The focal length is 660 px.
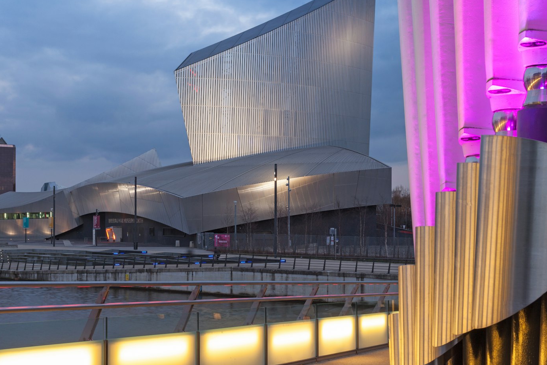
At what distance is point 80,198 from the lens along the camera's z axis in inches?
2993

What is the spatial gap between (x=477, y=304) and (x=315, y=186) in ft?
191

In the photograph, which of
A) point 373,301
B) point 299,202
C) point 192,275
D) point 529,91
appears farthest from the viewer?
point 299,202

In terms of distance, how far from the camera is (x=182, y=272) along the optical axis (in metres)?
34.5

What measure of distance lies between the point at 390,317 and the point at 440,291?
72 centimetres

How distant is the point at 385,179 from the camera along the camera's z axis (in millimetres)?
64747

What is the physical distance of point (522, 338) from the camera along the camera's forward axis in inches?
89.7

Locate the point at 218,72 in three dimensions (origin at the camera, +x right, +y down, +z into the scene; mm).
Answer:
(-6319, -12612, 76422)

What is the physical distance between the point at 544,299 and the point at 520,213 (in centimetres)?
33

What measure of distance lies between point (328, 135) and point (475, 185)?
251ft

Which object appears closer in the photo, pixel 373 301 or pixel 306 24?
pixel 373 301

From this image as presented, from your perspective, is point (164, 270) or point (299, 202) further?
point (299, 202)

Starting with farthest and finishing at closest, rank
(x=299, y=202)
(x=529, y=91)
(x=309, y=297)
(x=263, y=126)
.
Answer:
(x=263, y=126)
(x=299, y=202)
(x=309, y=297)
(x=529, y=91)

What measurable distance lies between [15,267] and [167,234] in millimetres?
24577

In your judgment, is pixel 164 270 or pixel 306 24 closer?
pixel 164 270

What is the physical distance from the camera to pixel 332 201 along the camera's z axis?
61.7 meters

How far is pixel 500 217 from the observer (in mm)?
2112

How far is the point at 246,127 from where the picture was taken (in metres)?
76.4

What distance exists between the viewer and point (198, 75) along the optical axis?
253 ft

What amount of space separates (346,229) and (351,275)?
3499 centimetres

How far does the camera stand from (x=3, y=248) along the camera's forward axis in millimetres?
61212

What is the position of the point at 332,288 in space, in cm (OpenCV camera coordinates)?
(186, 338, 2089)

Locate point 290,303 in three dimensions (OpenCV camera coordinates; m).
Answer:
(0.24, 1.66, 9.03)
